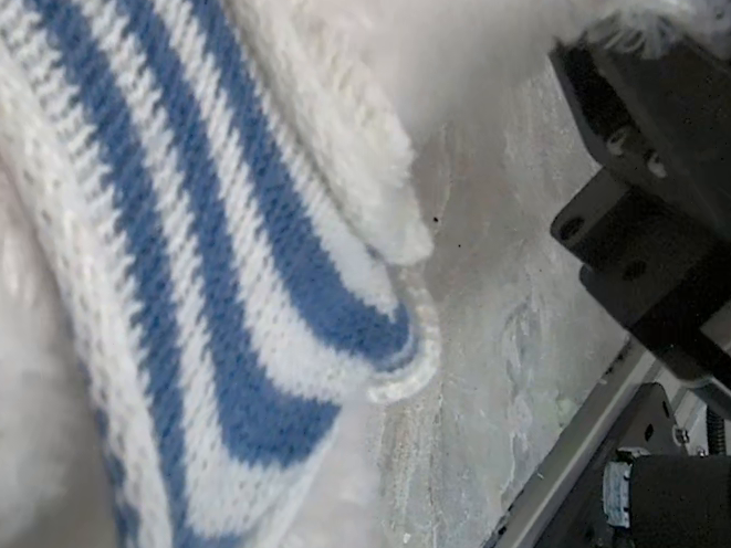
- Taking depth into account, what's the distance between the spot at column 592, row 355 and the spot at column 160, row 318? (Unit: mm) Reply in plain English.
- The segment joining the spot at column 592, row 355 and the spot at column 160, row 318 has a length of 501 mm.
- What is the depth value of the spot at column 160, row 318? (Unit: mm) Reply in plain English.
- The distance from the camera to the spot at column 160, row 318 comes out to 75 mm.
- Which object, the spot at column 592, row 355 or the spot at column 502, row 322, has more distance to the camera? Reply in plain English.
- From the camera's viewpoint, the farther of the spot at column 592, row 355 and the spot at column 502, row 322 is the spot at column 592, row 355.
